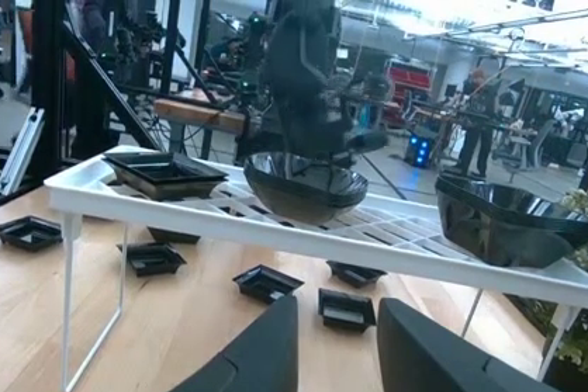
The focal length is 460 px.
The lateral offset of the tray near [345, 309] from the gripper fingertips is 4.4 cm to the right.
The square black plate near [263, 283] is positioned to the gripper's left.
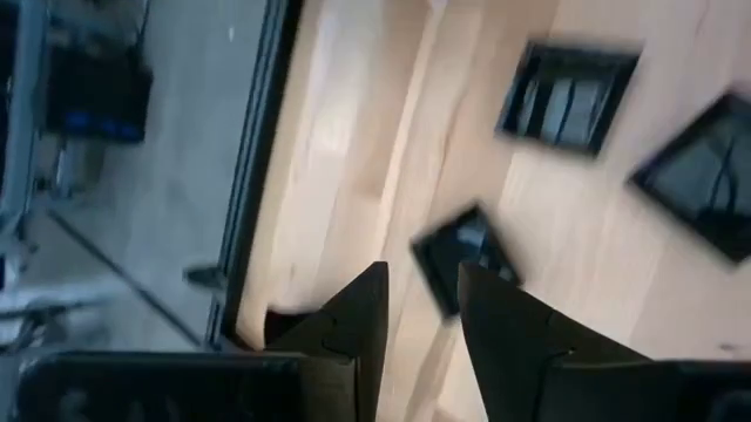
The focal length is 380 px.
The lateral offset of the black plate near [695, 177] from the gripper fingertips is 15.6 cm to the right.
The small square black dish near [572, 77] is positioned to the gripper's right.
